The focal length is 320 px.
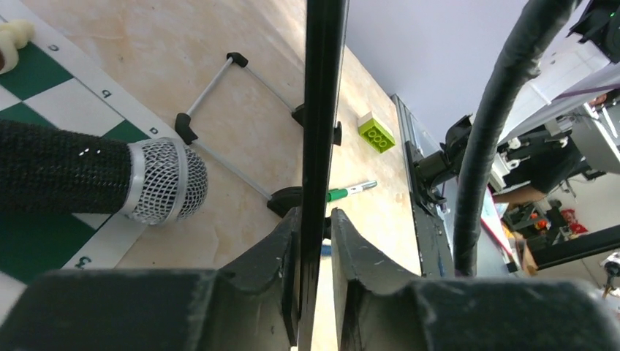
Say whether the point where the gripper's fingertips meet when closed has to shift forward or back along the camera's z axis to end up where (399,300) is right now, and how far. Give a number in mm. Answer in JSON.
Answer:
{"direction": "back", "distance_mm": 113}

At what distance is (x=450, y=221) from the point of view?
67.7cm

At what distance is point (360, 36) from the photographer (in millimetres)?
793

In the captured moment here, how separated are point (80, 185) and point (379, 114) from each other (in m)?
0.61

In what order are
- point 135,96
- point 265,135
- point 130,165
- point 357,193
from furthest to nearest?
point 357,193, point 265,135, point 135,96, point 130,165

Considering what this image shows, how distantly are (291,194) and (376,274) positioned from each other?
0.21m

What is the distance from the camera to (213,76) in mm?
311

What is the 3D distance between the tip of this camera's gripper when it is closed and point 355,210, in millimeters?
256

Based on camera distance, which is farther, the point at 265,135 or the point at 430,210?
the point at 430,210

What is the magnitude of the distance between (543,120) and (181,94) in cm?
94.0

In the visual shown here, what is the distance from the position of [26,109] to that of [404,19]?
77.5cm

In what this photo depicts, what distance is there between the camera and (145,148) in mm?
165

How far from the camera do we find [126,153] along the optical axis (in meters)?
0.15

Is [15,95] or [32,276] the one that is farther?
[15,95]

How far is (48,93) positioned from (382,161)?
0.46 m

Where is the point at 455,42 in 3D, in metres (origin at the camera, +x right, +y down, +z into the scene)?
(0.351, -0.332, 0.783)

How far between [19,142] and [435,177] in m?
0.61

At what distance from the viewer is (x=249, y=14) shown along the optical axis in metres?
0.44

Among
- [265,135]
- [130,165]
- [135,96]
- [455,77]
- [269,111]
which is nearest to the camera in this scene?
[130,165]

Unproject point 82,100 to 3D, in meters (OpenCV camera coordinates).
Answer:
(-0.146, -0.047, 0.195)

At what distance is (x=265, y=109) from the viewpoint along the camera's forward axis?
0.35m

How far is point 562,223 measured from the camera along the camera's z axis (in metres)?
4.50

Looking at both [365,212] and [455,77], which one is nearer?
[365,212]

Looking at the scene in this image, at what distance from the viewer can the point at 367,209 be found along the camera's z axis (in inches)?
16.75

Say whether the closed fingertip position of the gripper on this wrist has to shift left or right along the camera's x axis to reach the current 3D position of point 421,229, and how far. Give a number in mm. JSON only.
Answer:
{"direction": "right", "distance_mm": 180}

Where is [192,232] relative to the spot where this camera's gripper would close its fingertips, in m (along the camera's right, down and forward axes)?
(-0.083, 0.019, 0.063)

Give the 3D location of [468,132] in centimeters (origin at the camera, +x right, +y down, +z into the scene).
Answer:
(27.2, -7.6, 56.0)
